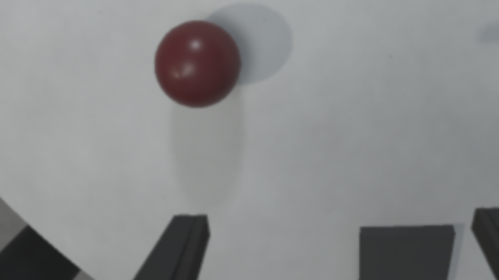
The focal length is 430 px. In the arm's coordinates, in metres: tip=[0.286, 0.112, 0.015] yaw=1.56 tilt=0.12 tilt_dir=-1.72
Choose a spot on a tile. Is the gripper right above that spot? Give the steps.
Tile: at (404, 261)
Where the gripper would land: (352, 80)
Error right in the image ≈ 0.032 m
Error up in the image ≈ -0.098 m
Image right, in the arm's axes = (cos(yaw), sin(yaw)) = (cos(1.56), sin(1.56)) = (0.011, 1.000)
Image up, in the arm's axes = (-sin(yaw), cos(yaw)) = (-1.000, 0.011)
Move = error right × image right + error up × image up = 0.032 × (0.011, 1.000) + (-0.098) × (-1.000, 0.011) = (0.098, 0.031) m
Target = tip + move = (0.286, 0.112) + (0.098, 0.031) = (0.384, 0.143) m
Length of the move = √(0.098² + 0.031²) = 0.103 m
Lined up (within 0.02 m)? 0.103 ≥ 0.02, so no
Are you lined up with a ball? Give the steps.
Ball: at (196, 64)
Where the gripper would land: (352, 80)
Error right in the image ≈ -0.058 m
Error up in the image ≈ 0.016 m
Image right, in the arm's axes = (cos(yaw), sin(yaw)) = (cos(1.56), sin(1.56)) = (0.011, 1.000)
Image up, in the arm's axes = (-sin(yaw), cos(yaw)) = (-1.000, 0.011)
Move = error right × image right + error up × image up = -0.058 × (0.011, 1.000) + 0.016 × (-1.000, 0.011) = (-0.017, -0.058) m
Target = tip + move = (0.286, 0.112) + (-0.017, -0.058) = (0.269, 0.054) m
Length of the move = √((-0.017)² + (-0.058)²) = 0.060 m
Lined up (within 0.02 m)? 0.060 ≥ 0.02, so no
